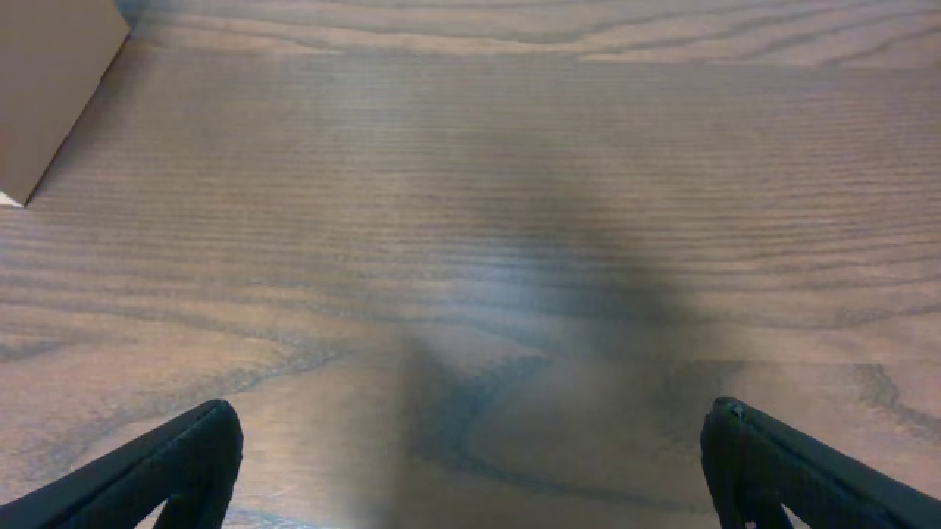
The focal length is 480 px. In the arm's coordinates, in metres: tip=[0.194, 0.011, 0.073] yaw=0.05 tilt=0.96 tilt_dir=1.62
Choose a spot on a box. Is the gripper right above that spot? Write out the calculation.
Box: pixel (63, 36)
Spot straight below the gripper: (465, 484)
Offset right in the image ≈ -0.207 m
Offset up in the image ≈ 0.204 m
Image right, in the arm's axes = (cos(yaw), sin(yaw)) = (cos(0.05), sin(0.05)) = (0.999, 0.050)
Image up, in the arm's axes = (-sin(yaw), cos(yaw)) = (-0.050, 0.999)
Move = offset right · image right + offset up · image up = -0.207 · (0.999, 0.050) + 0.204 · (-0.050, 0.999) = (-0.217, 0.193) m
Goal = tip + move = (0.194, 0.011) + (-0.217, 0.193) = (-0.023, 0.204) m
Length of the move = √((-0.217)² + 0.193²) = 0.290 m
Lined up (within 0.02 m)? 0.290 ≥ 0.02, so no
